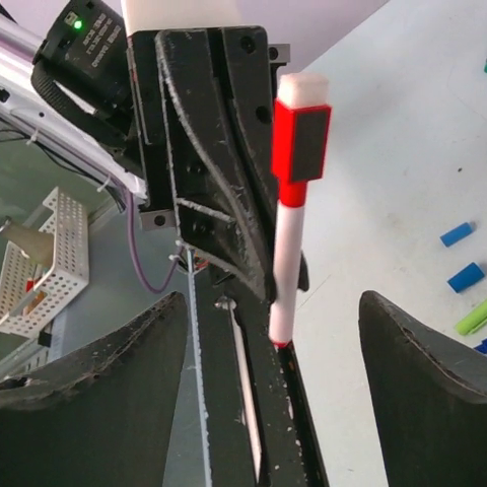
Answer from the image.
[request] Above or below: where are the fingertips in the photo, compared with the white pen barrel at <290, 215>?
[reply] below
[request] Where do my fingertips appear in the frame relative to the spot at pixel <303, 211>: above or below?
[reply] below
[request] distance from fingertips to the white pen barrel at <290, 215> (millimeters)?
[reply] approx. 29 mm
